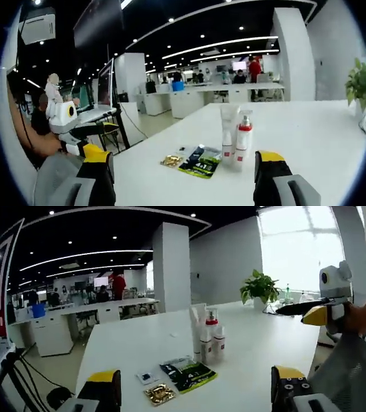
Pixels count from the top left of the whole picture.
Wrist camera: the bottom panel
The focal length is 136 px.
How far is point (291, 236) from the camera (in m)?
1.78
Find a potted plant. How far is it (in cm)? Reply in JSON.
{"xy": [257, 287], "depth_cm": 110.5}
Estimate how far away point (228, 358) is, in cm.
42.2
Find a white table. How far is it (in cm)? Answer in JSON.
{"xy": [252, 403], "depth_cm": 22.1}
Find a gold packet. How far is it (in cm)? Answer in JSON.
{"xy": [160, 393], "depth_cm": 27.2}
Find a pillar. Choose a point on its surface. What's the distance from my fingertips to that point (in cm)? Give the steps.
Where the fingertips would meet: pixel (191, 360), depth: about 12.4 cm
Pillar: pixel (170, 264), depth: about 284.5 cm
Ahead = object depth - fingertip depth = 284.5 - 12.4 = 272.1 cm
Right of the fingertips: about -51.2 cm
Down from the fingertips: about -100.6 cm
Total distance = sqrt(ahead^2 + right^2 + down^2) = sqrt(272.1^2 + (-51.2)^2 + (-100.6)^2) = 294.6 cm
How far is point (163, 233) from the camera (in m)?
2.62
